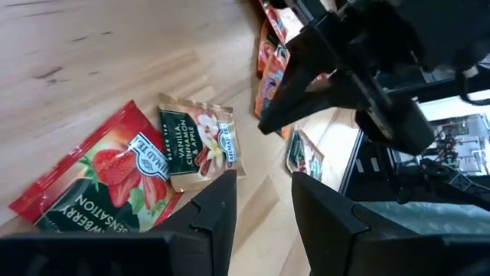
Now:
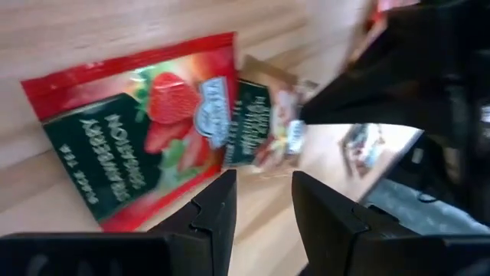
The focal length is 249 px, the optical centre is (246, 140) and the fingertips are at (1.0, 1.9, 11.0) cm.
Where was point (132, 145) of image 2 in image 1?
[101, 208]
